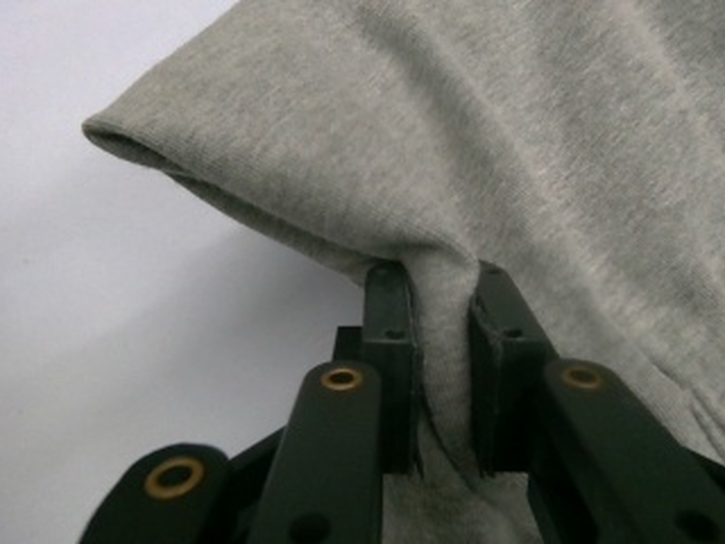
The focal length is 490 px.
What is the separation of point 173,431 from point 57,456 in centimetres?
3.6

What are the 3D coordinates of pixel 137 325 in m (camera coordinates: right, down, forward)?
(-0.081, 0.019, 0.181)

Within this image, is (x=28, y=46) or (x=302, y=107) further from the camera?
(x=28, y=46)

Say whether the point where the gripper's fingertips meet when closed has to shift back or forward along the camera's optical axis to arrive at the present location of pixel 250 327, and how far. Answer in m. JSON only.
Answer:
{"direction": "forward", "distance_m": 0.070}

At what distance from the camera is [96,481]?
15.8 centimetres

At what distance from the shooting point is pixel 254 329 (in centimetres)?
18.2

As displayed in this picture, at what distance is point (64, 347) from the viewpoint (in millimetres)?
176

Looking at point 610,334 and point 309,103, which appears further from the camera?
point 610,334

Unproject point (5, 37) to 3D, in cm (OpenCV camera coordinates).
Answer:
(-16.7, -11.0, 23.7)

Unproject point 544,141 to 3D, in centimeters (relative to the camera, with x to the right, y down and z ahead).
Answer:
(4.5, -3.2, 11.9)

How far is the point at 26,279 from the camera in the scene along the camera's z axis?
185mm

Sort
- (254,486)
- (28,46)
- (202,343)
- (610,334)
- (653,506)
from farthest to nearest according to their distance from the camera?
(28,46)
(202,343)
(610,334)
(254,486)
(653,506)

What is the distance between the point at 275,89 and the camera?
8.8cm

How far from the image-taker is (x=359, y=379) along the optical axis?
2.74 inches

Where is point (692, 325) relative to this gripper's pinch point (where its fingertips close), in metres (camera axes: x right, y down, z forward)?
(0.074, 0.007, 0.014)

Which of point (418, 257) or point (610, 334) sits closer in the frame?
point (418, 257)

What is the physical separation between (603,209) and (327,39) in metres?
0.081

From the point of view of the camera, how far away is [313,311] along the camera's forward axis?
7.34 inches

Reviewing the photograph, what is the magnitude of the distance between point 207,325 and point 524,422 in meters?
0.135

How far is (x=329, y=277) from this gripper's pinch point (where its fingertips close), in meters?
0.084

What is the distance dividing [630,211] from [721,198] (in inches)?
1.32

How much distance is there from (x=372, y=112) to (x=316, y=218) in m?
0.023

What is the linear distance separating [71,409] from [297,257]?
0.093m

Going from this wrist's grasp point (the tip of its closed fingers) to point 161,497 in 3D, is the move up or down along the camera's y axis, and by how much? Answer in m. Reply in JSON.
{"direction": "down", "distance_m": 0.017}

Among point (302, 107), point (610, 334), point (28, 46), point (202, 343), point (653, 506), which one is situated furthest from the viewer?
point (28, 46)

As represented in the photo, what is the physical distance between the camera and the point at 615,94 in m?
0.127

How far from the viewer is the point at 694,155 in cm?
13.2
